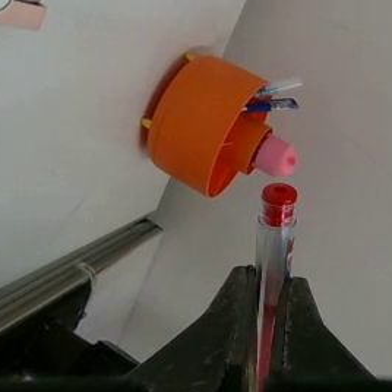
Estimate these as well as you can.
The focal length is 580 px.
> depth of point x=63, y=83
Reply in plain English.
Looking through the camera, point x=63, y=83 is about 472 millimetres away.
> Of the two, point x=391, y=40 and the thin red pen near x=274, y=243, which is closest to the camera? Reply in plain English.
Of point x=391, y=40 and the thin red pen near x=274, y=243, the one in front from the camera's view is the thin red pen near x=274, y=243.
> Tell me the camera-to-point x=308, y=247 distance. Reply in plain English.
The range from the camera to point x=308, y=247 is 820 millimetres.
